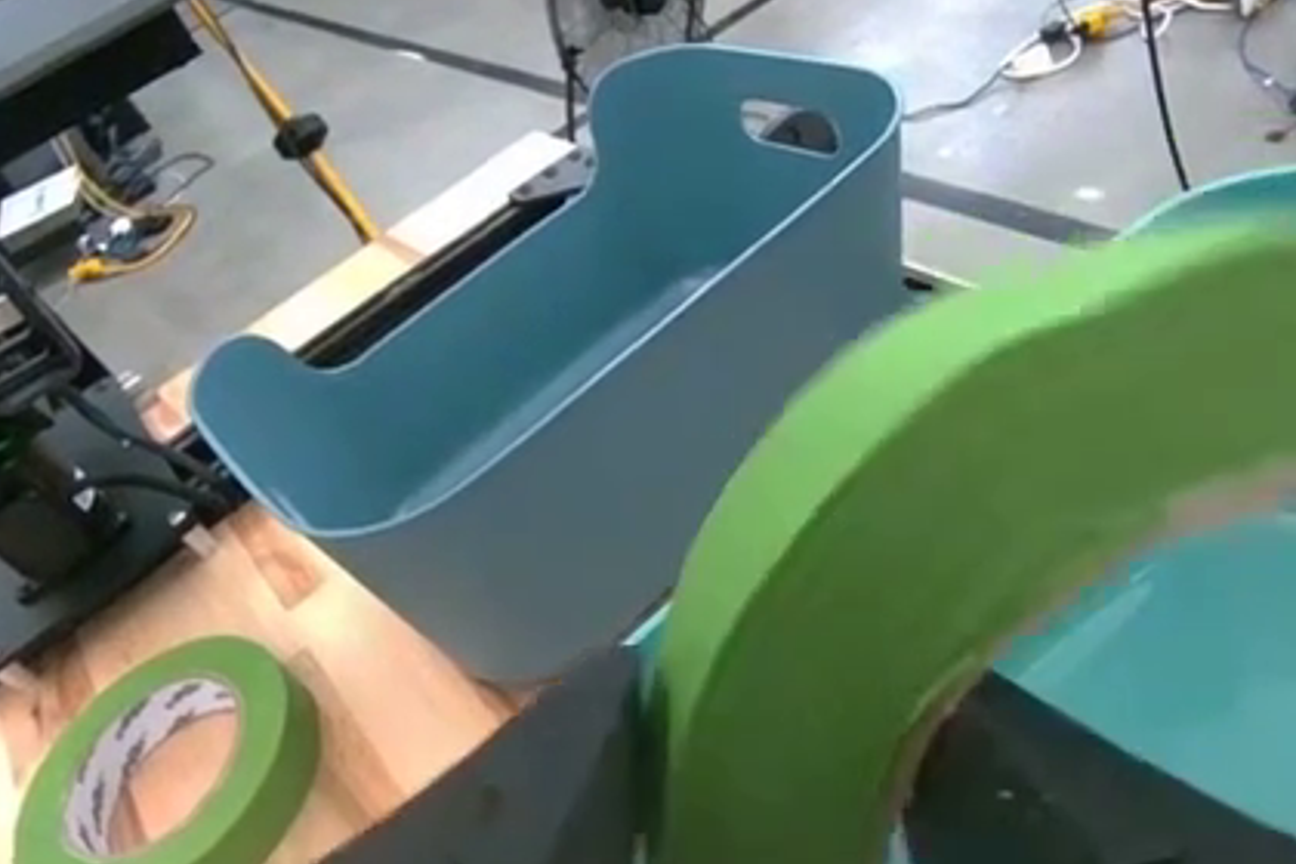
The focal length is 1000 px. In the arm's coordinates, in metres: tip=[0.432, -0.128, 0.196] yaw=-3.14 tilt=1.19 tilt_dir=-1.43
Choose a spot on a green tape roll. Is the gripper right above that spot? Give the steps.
Green tape roll: pixel (933, 470)
Going straight down, the gripper lands at: (773, 675)
Error right in the image ≈ 0.021 m
Error up in the image ≈ -0.007 m (as if seen from straight overhead; perspective puts the point's pixel above the landing spot)
Image right, in the arm's axes = (cos(yaw), sin(yaw)) = (cos(-3.14), sin(-3.14)) = (-1.000, -0.002)
Image up, in the arm's axes = (-sin(yaw), cos(yaw)) = (0.002, -1.000)
Move = error right * image right + error up * image up = 0.021 * (-1.000, -0.002) + (-0.007) * (0.002, -1.000) = (-0.021, 0.007) m
Goal = tip + move = (0.432, -0.128) + (-0.021, 0.007) = (0.411, -0.121) m
Length of the move = sqrt((-0.021)^2 + 0.007^2) = 0.022 m
Lined up (within 0.02 m)? 0.022 >= 0.02, so no
